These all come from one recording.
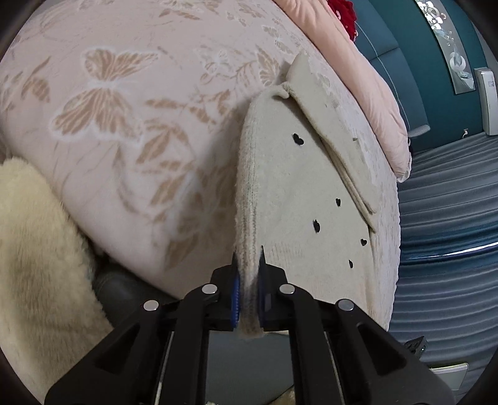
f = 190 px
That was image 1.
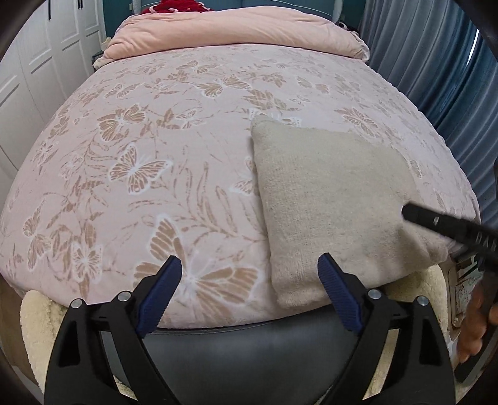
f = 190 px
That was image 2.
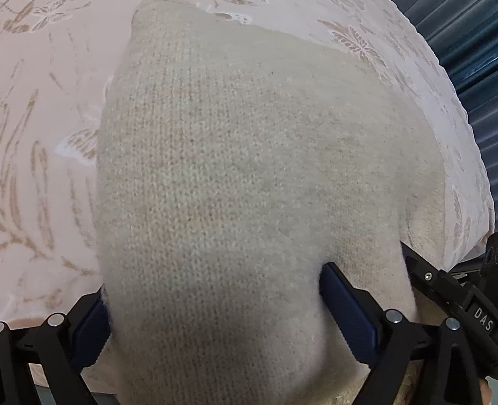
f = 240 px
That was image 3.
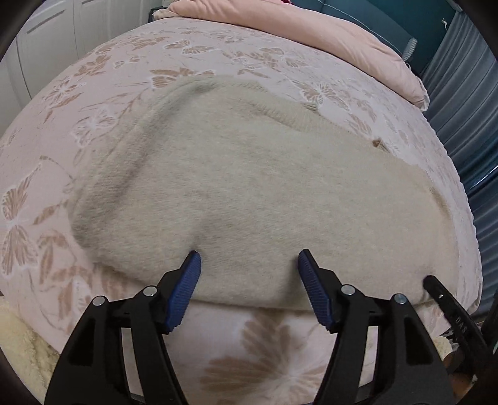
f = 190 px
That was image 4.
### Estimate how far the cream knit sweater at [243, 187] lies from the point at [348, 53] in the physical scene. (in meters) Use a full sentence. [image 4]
The direct distance between the point at [348, 53] and the cream knit sweater at [243, 187] works out to 1.008 m.

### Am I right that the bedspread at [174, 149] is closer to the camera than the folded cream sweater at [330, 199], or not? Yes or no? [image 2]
no

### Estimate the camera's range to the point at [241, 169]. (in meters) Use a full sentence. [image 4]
Measured from the camera, the point at [241, 169] is 0.150 m away.

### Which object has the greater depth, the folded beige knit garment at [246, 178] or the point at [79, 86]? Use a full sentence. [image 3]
Comparing how far the folded beige knit garment at [246, 178] and the point at [79, 86] are from the camera, the farther is the point at [79, 86].

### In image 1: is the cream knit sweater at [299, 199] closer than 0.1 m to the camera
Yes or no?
no

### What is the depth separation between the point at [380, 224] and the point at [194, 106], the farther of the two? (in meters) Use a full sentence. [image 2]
The depth of the point at [194, 106] exceeds that of the point at [380, 224] by 0.189 m.

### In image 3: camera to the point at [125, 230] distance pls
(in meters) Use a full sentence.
The camera is separated from the point at [125, 230] by 0.079 m.

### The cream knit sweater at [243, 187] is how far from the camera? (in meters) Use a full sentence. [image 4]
The estimated depth of the cream knit sweater at [243, 187] from the camera is 0.143 m.

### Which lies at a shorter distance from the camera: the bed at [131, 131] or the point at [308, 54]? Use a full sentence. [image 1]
Checking the bed at [131, 131] against the point at [308, 54], the one with less depth is the bed at [131, 131].

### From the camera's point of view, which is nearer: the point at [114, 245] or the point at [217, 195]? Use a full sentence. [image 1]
Between the point at [114, 245] and the point at [217, 195], the one that comes first in depth is the point at [114, 245].

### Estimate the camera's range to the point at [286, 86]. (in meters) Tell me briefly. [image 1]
The point at [286, 86] sits 0.269 m from the camera.

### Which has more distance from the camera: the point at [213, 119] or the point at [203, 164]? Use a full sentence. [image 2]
Measured from the camera, the farther of the point at [203, 164] and the point at [213, 119] is the point at [213, 119].

